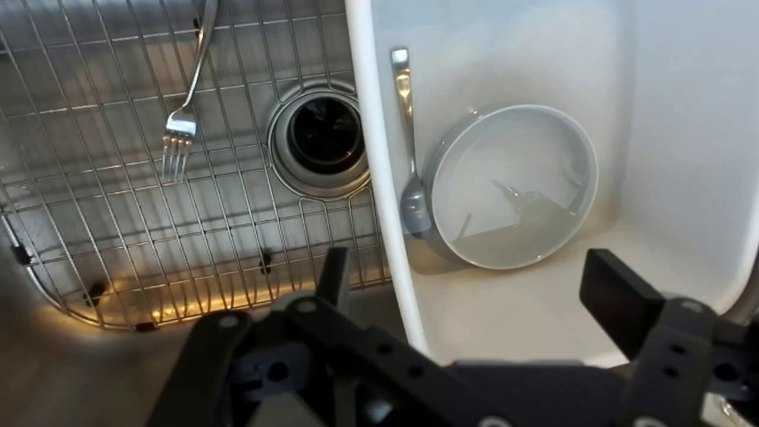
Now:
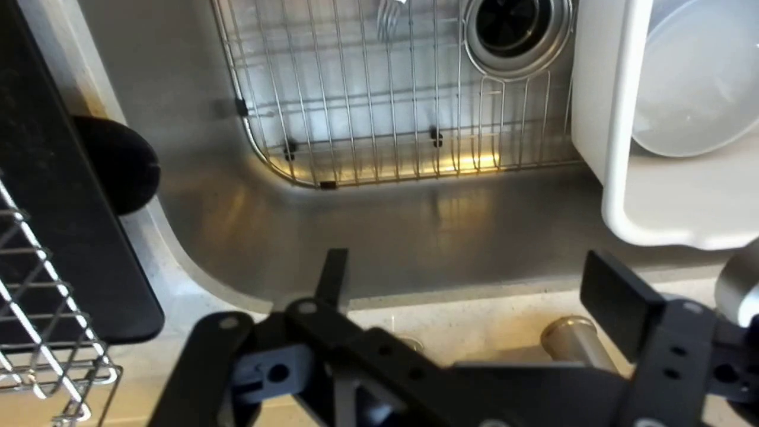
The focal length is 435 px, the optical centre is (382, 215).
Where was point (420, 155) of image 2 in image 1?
[249, 284]
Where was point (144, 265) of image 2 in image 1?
out of view
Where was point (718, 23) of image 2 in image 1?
[515, 136]
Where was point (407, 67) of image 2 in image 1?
[213, 195]
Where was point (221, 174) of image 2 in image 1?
out of view
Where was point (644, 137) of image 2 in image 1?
[466, 250]
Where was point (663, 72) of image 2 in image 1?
[475, 185]
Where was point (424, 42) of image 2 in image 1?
[227, 168]
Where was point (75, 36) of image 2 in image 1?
out of view
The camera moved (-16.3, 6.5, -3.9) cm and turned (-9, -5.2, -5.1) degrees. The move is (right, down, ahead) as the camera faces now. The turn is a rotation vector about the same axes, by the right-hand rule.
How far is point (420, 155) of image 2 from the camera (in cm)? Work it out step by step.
Same point in image 1: (249, 284)
Lens distortion: small
Without the rotation = (249, 284) rotated by (9, 5.2, 5.1) degrees = (290, 204)
Shift in x = 290 - 420 = -130 px
Pixels from centre = 290 - 382 = -92 px
Depth = (focal length * move right - pixels from centre * move ahead) / shift = (435 * (-16.3) - (-92) * (-3.9)) / (-130) = (-7090.5 - 358.8) / (-130) = -7449.3 / (-130) = 57.3 cm
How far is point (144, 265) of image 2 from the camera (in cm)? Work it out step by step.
Same point in image 1: out of view, so can't triangulate
Depth: about 36.5 cm
